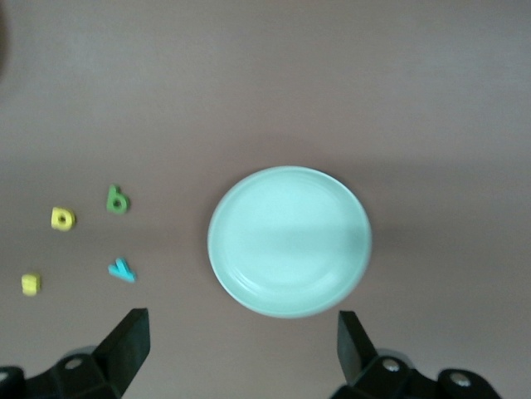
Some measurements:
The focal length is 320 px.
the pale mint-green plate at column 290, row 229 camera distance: 409mm.
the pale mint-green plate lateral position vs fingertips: Right 43mm.
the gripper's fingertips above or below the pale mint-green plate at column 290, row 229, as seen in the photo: Below.
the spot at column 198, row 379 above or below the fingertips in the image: Below.
